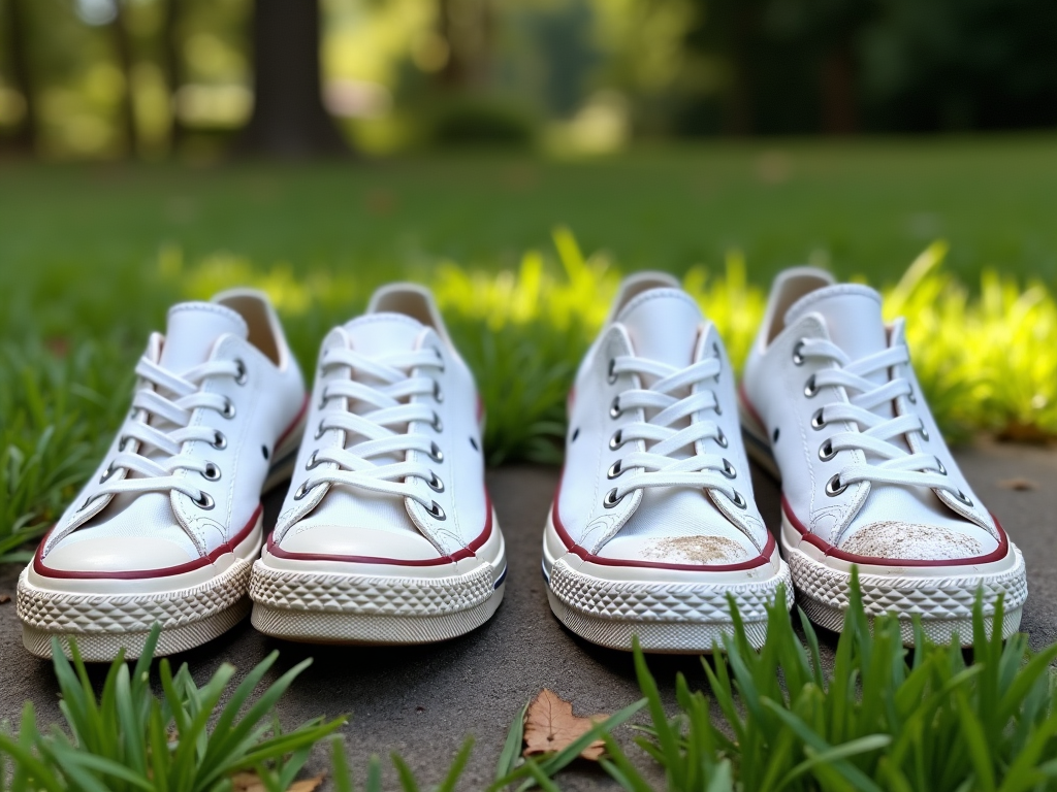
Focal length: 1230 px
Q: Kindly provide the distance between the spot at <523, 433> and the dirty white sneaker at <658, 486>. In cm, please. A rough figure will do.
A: Roughly 22 cm.
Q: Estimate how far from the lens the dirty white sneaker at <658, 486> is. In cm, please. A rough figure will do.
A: Roughly 55 cm.
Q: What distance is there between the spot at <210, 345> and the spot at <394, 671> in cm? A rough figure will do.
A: Roughly 20 cm.
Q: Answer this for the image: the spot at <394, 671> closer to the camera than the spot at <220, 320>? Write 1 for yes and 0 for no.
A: 1
